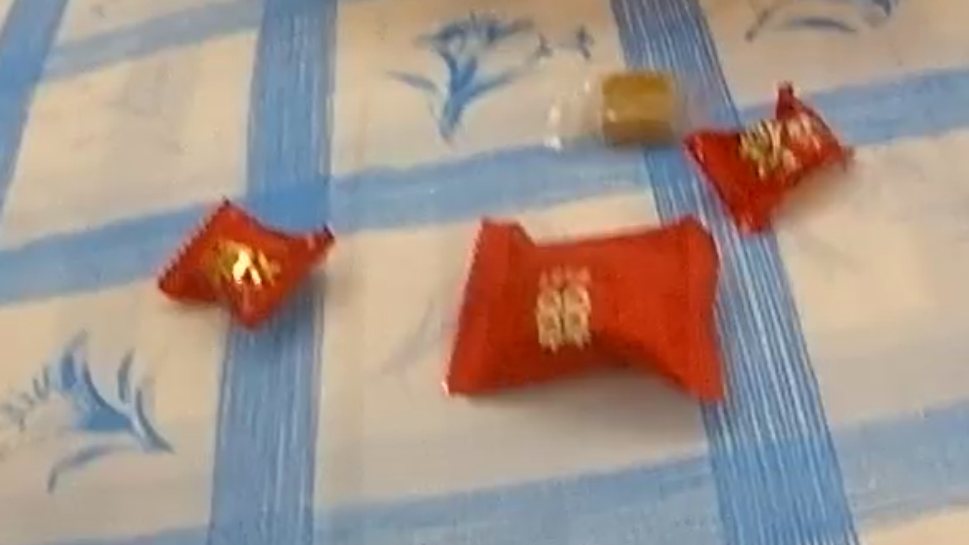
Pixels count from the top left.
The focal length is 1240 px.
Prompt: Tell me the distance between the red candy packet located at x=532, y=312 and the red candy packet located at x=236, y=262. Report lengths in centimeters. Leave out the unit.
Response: 8.6

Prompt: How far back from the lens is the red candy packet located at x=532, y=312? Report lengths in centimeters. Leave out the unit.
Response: 29.0

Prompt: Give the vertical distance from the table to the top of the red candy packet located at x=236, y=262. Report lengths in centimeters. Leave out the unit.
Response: 1.8

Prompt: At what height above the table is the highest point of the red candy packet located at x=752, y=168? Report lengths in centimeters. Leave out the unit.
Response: 1.8

